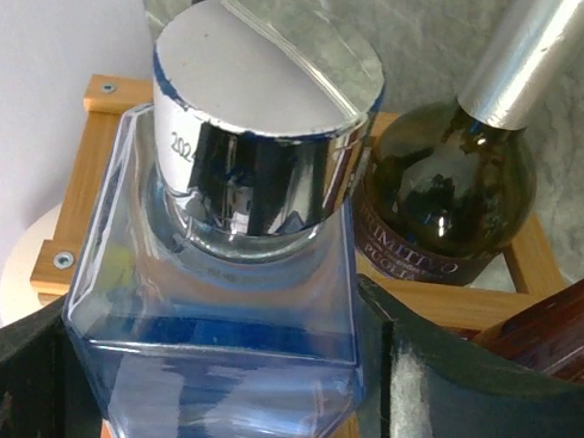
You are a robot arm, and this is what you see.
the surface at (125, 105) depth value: 25.5 cm
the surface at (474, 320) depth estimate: 20.8 cm
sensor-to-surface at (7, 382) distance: 7.6 cm
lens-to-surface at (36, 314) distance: 10.7 cm
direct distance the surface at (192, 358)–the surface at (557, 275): 19.6 cm
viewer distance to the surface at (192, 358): 8.9 cm
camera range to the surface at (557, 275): 23.3 cm
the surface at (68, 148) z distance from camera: 48.9 cm
